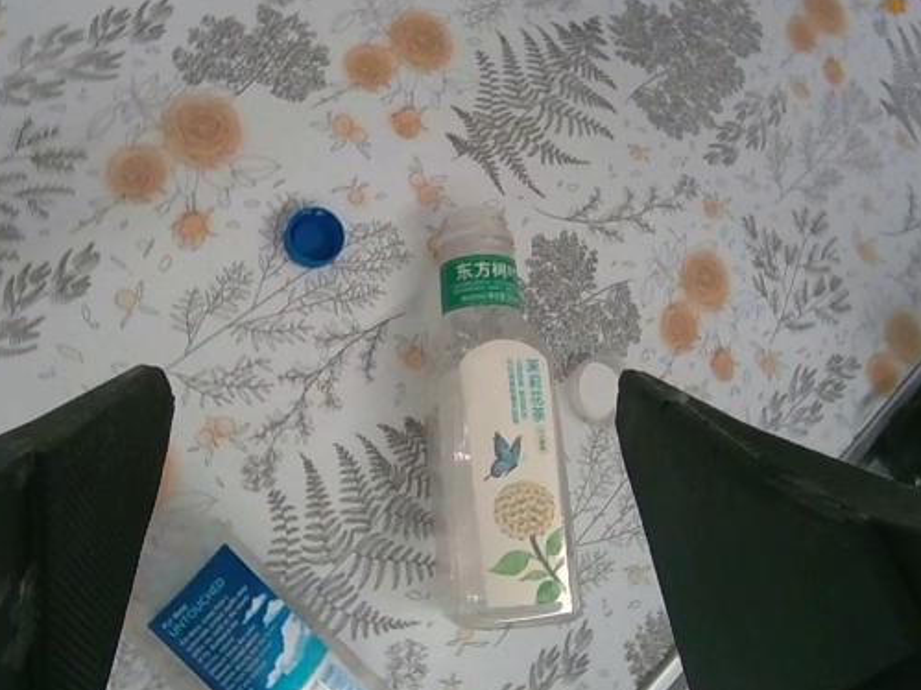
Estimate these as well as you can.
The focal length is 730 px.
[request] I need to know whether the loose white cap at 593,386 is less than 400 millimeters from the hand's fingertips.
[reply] yes
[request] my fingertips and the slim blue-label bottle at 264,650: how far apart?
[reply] 185 millimeters
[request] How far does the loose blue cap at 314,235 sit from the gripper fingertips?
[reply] 238 millimeters
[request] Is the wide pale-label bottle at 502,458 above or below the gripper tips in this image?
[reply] below
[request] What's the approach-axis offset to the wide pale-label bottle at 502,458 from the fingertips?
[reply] 72 millimeters
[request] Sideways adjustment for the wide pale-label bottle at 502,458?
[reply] 52 millimeters right
